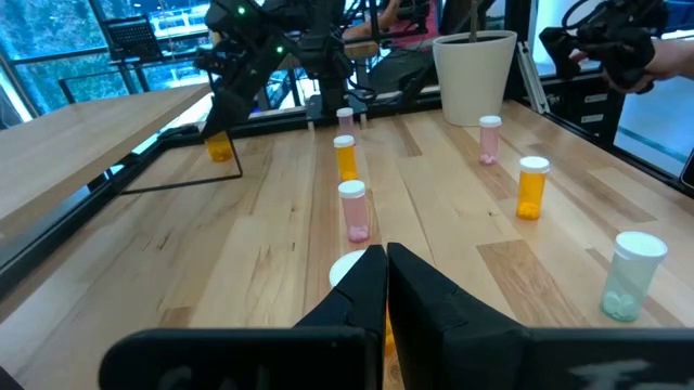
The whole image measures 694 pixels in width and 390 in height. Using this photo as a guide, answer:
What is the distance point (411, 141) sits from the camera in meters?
0.595

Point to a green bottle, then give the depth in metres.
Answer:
(628, 275), 0.230 metres

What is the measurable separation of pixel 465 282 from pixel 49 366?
1.136 ft

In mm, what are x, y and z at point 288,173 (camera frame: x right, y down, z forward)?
(-95, -38, 545)

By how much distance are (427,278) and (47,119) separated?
50.7cm

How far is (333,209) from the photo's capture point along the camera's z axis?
1.419 ft

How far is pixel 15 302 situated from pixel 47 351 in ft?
0.362

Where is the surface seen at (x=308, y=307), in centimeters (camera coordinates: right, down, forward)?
(-3.6, 9.3, 29.9)

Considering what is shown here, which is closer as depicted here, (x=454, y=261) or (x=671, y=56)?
(x=454, y=261)

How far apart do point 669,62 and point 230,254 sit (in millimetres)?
580

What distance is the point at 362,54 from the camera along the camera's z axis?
1.977 m

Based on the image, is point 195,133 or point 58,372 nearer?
point 58,372

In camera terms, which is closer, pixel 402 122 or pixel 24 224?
pixel 24 224

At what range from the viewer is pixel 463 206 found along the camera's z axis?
40.2 cm

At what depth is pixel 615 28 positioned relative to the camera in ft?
1.491

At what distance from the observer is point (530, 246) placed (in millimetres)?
328

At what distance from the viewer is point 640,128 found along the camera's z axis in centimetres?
263.7

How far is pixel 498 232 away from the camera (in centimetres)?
35.2

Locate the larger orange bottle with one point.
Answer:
(347,269)
